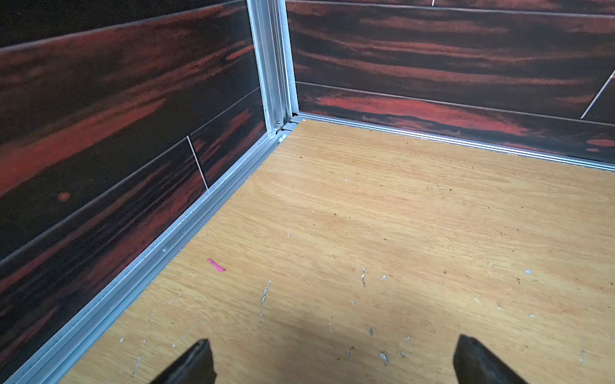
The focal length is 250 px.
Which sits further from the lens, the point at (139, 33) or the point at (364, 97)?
The point at (364, 97)
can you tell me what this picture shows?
it shows the corner of an enclosure with dark, red-streaked panel walls, metal edging and a light wood-look floor scattered with small bits of debris, with two dark gripper tips at the bottom.
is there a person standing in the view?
no, nobody's there
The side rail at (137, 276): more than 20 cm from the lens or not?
Yes
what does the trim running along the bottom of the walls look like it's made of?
it looks like silvery metal, maybe aluminium.
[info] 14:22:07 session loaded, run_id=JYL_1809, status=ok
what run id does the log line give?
JYL_1809
